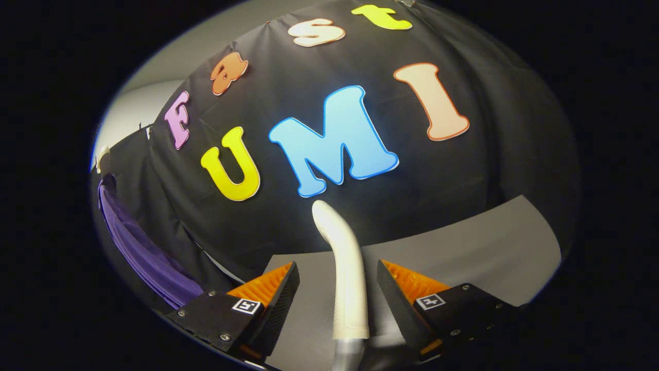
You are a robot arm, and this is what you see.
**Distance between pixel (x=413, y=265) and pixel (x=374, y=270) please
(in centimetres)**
5.8 cm

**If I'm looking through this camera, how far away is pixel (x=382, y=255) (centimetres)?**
23.1 cm

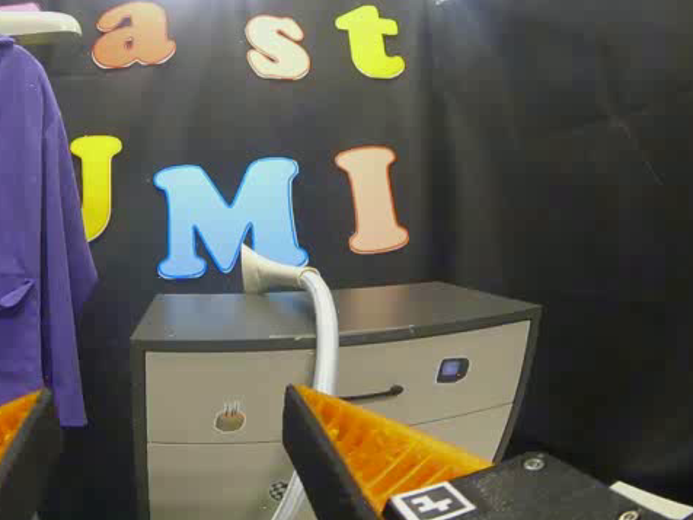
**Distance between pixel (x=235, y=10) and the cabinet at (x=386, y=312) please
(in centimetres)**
104.3 cm

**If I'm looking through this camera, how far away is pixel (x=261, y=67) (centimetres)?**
114.0 cm

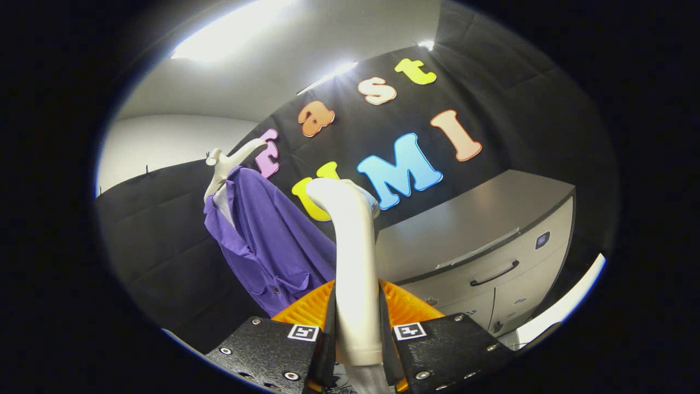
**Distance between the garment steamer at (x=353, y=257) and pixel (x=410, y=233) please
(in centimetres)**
40.1 cm

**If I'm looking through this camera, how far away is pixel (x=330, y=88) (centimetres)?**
86.7 cm

